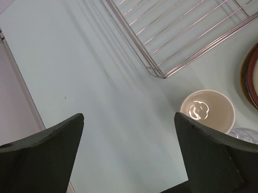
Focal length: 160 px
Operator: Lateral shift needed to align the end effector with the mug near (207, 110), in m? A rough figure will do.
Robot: right 0.16 meters
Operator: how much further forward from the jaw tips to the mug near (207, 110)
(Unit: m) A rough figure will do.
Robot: 0.10 meters
